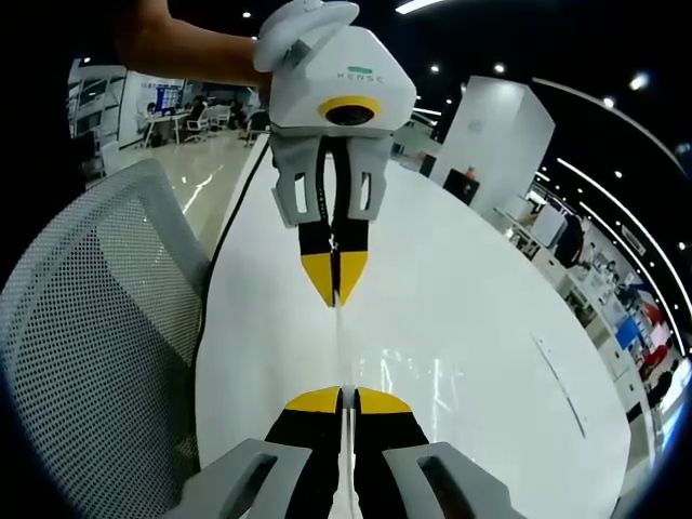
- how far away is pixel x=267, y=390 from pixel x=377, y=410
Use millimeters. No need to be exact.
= 130
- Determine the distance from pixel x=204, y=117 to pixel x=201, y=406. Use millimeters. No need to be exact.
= 5916
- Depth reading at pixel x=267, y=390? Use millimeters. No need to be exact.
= 176
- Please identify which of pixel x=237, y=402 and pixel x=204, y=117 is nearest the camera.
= pixel x=237, y=402
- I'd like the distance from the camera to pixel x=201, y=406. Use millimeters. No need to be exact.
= 141
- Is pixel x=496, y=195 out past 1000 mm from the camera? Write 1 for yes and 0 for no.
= 1
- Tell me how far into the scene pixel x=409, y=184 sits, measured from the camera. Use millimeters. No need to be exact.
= 1010
